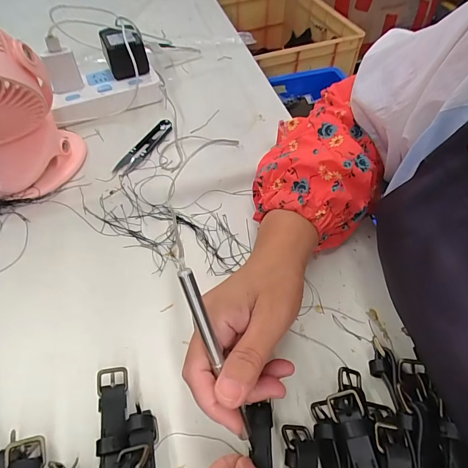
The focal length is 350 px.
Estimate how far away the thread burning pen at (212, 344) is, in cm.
22.0
